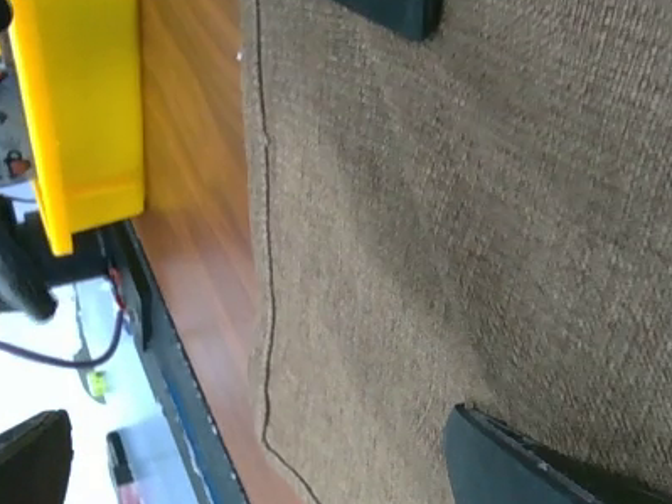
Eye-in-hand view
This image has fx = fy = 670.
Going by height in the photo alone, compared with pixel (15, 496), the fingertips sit higher.
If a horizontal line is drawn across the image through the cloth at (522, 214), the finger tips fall below it.
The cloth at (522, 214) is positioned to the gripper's right.
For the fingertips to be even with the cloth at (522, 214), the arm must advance 0.7 centimeters.
